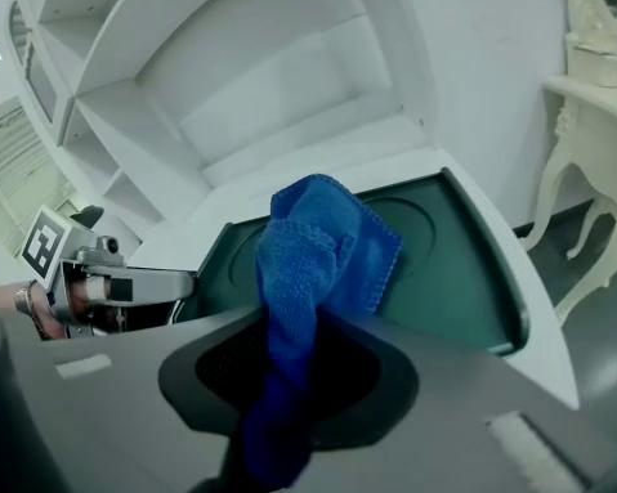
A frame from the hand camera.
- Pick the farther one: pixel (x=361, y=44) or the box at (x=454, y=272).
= pixel (x=361, y=44)
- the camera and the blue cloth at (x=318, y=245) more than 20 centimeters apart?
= No.
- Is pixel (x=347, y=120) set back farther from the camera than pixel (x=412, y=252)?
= Yes.
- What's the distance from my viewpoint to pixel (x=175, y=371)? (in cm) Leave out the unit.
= 4.2
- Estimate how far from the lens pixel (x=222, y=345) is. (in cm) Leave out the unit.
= 6.2
